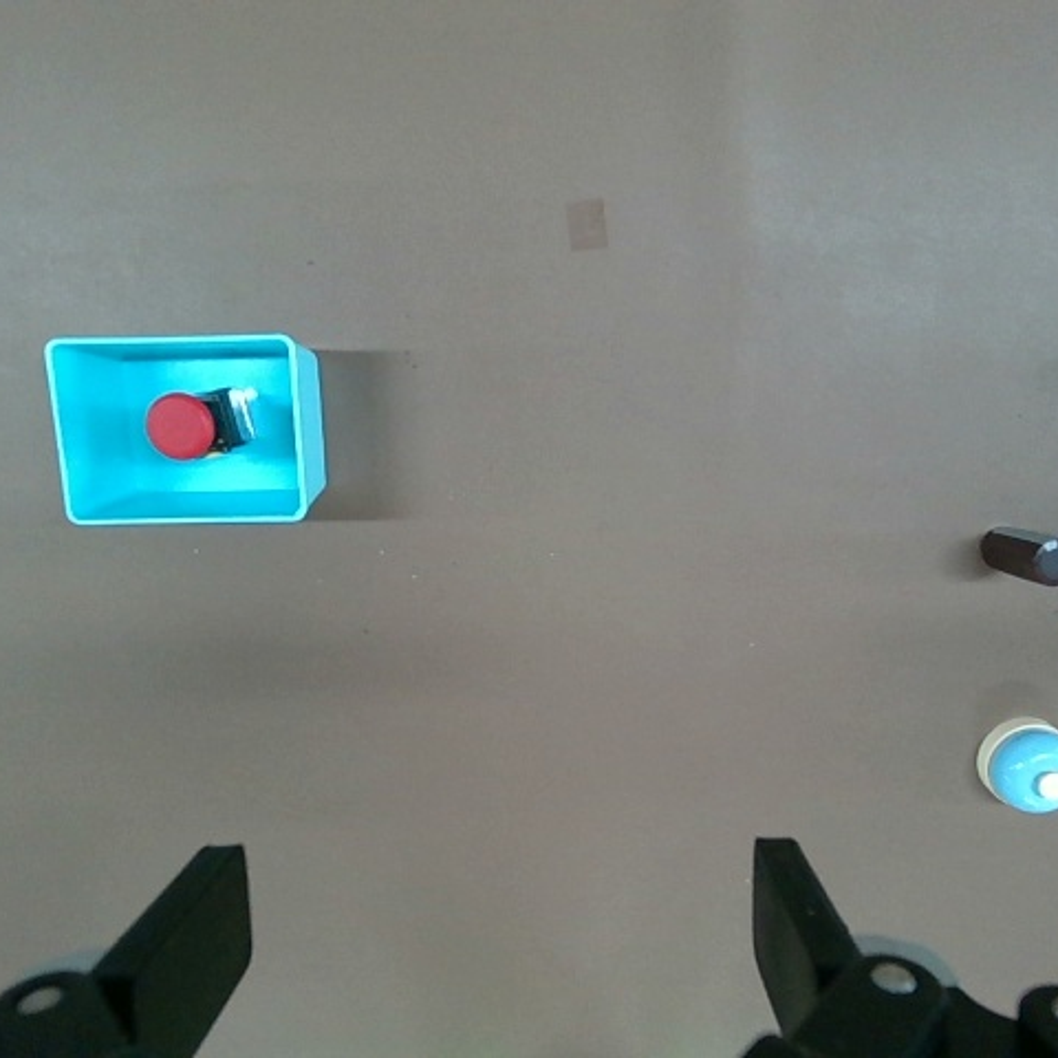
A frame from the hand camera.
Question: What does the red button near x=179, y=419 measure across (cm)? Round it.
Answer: approx. 4 centimeters

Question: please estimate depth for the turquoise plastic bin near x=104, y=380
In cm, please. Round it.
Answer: approx. 53 centimeters

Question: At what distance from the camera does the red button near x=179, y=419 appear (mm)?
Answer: approx. 483 millimeters

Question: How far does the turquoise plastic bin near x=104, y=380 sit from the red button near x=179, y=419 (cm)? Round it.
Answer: approx. 9 centimeters

